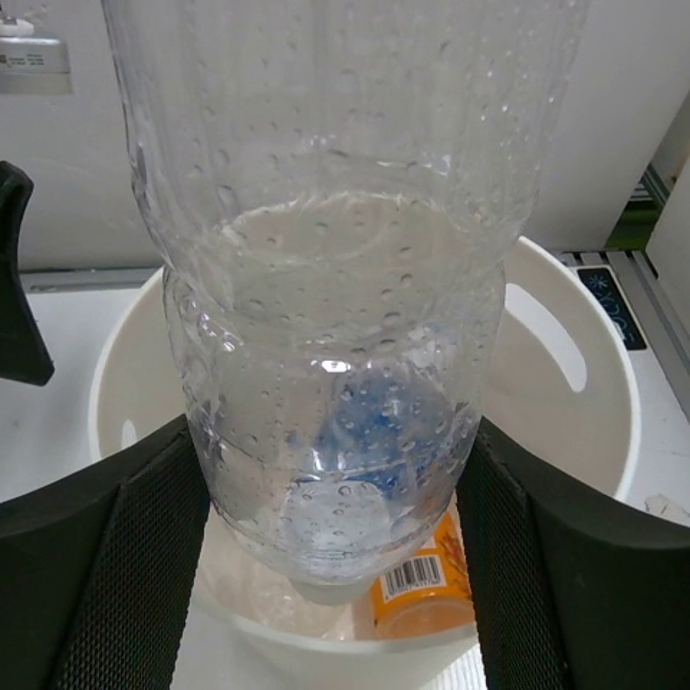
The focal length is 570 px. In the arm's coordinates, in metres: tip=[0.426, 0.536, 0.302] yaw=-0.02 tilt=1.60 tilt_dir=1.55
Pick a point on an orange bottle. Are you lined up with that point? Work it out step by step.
Orange bottle: at (421, 597)
Spot straight below the gripper: (341, 662)
Gap right in the image ≈ 0.045 m
Gap up in the image ≈ 0.016 m
Image right, in the arm's axes = (cos(yaw), sin(yaw)) = (cos(-0.02), sin(-0.02)) = (1.000, -0.020)
Image up, in the arm's axes = (-sin(yaw), cos(yaw)) = (0.020, 1.000)
Move = gap right × image right + gap up × image up = 0.045 × (1.000, -0.020) + 0.016 × (0.020, 1.000) = (0.045, 0.015) m
Target = tip + move = (0.426, 0.536) + (0.045, 0.015) = (0.471, 0.551) m
Length of the move = √(0.045² + 0.015²) = 0.047 m
Lined up (within 0.02 m)? 0.047 ≥ 0.02, so no
